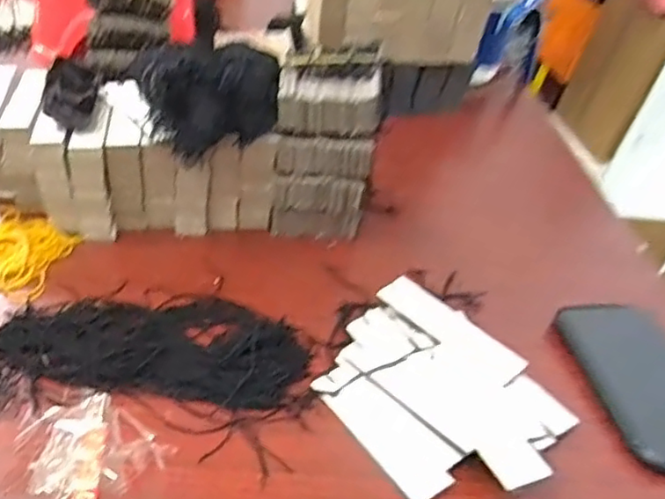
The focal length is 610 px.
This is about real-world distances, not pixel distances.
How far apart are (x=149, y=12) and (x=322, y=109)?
35.1 cm

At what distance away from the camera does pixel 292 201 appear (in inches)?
25.57

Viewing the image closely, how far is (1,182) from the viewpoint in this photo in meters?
0.616

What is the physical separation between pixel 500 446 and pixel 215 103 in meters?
0.367

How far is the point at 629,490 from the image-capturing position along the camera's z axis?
48.2 centimetres

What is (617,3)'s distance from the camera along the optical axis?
101.70 inches

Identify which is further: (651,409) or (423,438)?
(651,409)

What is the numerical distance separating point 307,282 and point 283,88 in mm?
184

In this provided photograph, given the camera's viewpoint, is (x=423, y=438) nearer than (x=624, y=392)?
Yes

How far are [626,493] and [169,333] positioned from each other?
370mm

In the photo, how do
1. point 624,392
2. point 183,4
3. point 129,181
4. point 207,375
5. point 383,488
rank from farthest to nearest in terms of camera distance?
point 183,4, point 129,181, point 624,392, point 207,375, point 383,488

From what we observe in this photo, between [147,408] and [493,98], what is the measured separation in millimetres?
845

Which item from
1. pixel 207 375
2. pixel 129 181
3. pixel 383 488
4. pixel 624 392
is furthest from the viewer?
pixel 129 181

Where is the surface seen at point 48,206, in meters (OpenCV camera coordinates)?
(-0.299, -0.048, 0.604)

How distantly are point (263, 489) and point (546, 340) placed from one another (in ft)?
0.991

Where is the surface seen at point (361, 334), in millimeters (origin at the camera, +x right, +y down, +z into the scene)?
(21, 76, 543)

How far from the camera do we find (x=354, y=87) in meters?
0.621

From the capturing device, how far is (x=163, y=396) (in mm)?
466

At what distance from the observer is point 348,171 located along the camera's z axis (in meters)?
0.639

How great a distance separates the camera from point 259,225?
67.4 centimetres

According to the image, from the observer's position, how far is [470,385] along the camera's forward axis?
0.502 metres

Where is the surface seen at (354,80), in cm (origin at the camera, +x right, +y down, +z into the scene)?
(1.2, -15.6, 63.2)

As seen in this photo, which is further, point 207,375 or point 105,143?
point 105,143
